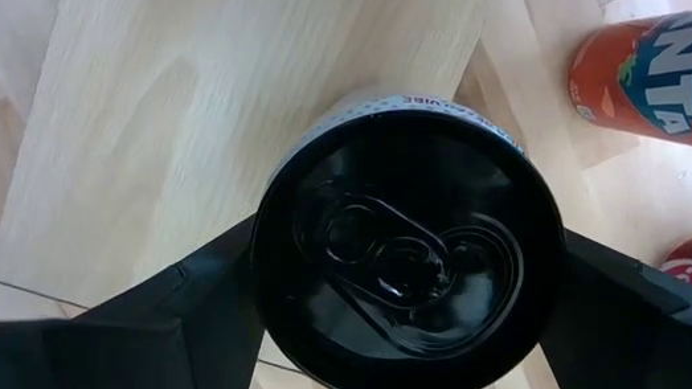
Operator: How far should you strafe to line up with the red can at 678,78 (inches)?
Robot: 4.9 right
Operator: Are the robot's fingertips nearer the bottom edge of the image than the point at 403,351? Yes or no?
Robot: no
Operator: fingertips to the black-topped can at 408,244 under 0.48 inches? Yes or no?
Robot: no
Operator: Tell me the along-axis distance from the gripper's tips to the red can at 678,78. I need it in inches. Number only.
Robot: 3.5
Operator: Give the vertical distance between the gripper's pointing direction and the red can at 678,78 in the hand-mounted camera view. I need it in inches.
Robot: 1.0 up
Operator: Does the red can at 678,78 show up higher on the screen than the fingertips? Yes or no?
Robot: yes
